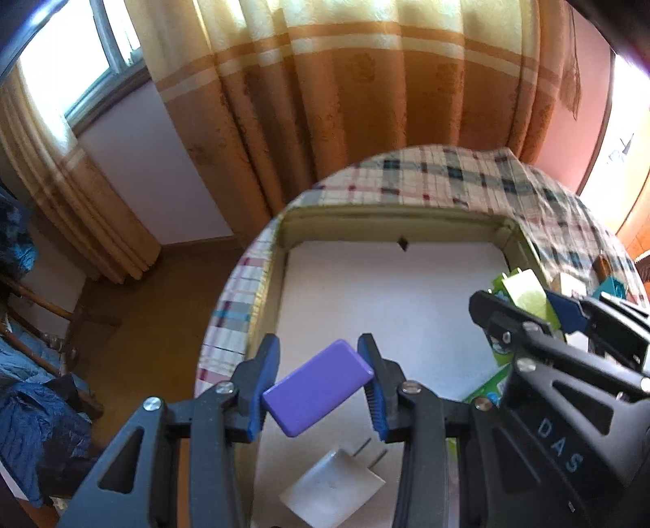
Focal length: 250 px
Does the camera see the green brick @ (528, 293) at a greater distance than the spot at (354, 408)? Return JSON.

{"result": false}

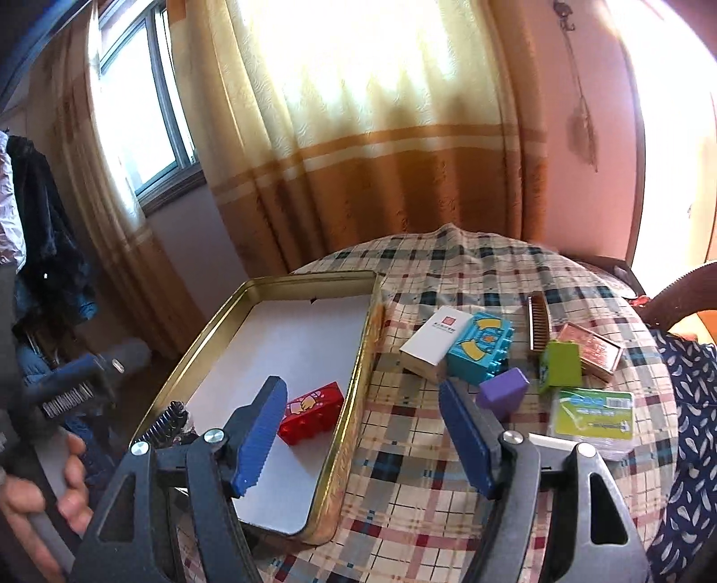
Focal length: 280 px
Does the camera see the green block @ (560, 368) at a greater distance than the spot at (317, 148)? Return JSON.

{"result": false}

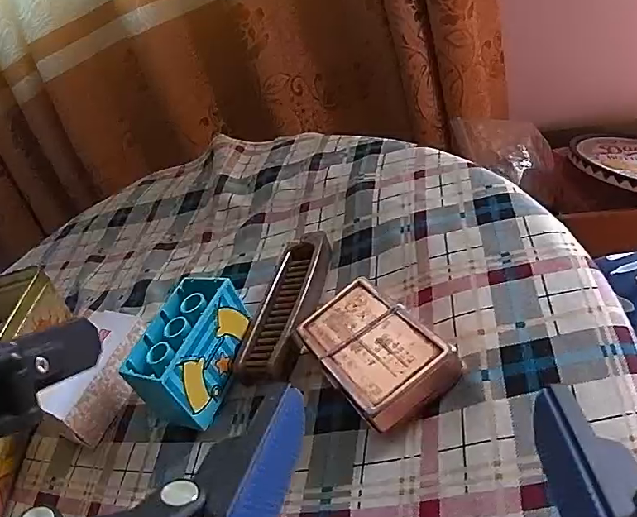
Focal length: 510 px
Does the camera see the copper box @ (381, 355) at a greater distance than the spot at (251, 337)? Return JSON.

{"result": false}

